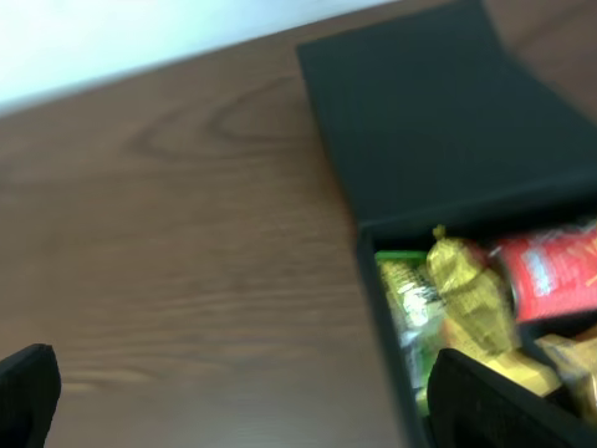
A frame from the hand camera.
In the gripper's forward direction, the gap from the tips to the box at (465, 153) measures 0.246 metres.
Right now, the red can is 0.286 metres from the gripper tips.
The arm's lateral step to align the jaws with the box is 0.181 metres right.
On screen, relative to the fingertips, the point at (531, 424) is lower.
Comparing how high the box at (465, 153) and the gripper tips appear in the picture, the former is higher.
